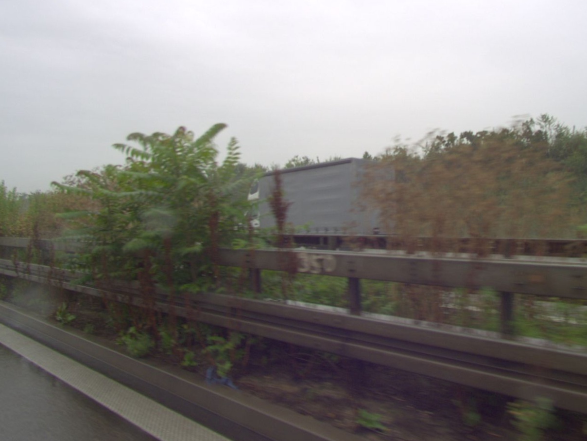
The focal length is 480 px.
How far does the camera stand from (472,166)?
3.69 m

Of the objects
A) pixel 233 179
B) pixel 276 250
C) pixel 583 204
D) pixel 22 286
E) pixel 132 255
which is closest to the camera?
pixel 276 250

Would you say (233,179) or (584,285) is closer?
(584,285)

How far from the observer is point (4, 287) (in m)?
11.0

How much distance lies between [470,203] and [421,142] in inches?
32.2

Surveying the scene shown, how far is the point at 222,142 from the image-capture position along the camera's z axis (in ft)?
17.6

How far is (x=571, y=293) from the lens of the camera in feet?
8.12

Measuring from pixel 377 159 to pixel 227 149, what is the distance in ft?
5.60

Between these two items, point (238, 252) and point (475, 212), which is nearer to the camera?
point (475, 212)

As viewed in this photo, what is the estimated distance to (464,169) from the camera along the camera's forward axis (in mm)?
3881

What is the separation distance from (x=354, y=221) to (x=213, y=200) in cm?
156

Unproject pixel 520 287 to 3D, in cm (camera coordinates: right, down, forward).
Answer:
(132, 38, 268)

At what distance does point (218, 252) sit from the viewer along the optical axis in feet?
15.6

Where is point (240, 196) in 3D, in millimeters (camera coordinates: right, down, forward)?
(-542, -247, 5261)

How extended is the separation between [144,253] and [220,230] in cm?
122

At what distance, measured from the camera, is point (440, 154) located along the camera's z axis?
15.2ft

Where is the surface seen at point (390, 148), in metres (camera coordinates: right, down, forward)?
(1.00, -0.72, 4.88)

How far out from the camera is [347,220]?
5253 mm

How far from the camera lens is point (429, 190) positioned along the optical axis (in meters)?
4.36

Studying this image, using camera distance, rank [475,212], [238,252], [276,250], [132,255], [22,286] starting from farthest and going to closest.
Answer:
[22,286] → [132,255] → [238,252] → [276,250] → [475,212]

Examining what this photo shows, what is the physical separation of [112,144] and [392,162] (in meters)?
3.40

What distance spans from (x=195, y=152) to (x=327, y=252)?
1.63 meters

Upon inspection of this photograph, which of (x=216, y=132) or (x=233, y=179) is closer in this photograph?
(x=216, y=132)
